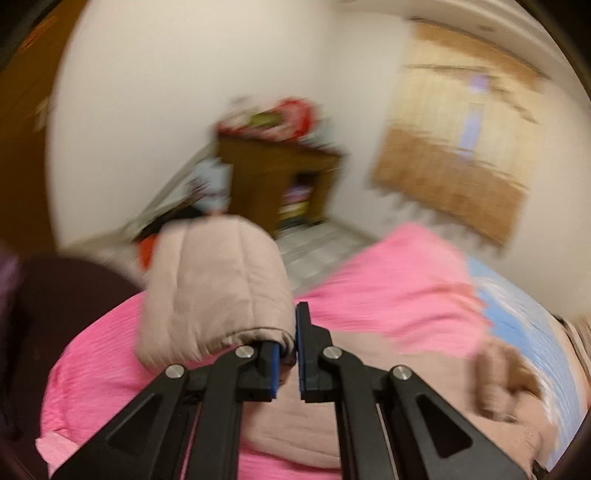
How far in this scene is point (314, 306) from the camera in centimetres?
37.0

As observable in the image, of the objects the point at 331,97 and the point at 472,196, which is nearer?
the point at 472,196

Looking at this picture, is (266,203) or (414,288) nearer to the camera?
(414,288)

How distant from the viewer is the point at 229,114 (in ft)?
4.29

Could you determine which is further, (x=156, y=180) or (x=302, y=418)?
(x=156, y=180)

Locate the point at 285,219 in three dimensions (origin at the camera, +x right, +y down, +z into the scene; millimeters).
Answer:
(-25, -249, 1809)

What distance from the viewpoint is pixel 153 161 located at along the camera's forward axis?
116.2 centimetres

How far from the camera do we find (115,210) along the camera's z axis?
1.09 meters

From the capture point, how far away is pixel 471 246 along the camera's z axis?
1.49 m

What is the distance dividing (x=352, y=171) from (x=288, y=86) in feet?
3.29

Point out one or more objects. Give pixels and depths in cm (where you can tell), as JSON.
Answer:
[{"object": "pink blanket", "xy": [399, 281], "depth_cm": 48.6}, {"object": "coat", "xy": [218, 284]}]

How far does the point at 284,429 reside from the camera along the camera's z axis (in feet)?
0.52

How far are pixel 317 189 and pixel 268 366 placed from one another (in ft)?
6.32

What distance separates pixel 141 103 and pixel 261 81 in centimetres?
95.4

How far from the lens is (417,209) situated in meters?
1.74

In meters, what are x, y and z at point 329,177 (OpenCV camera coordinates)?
(0.358, -0.650, 1.913)

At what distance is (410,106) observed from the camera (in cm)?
145.8

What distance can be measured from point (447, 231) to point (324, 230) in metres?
1.16
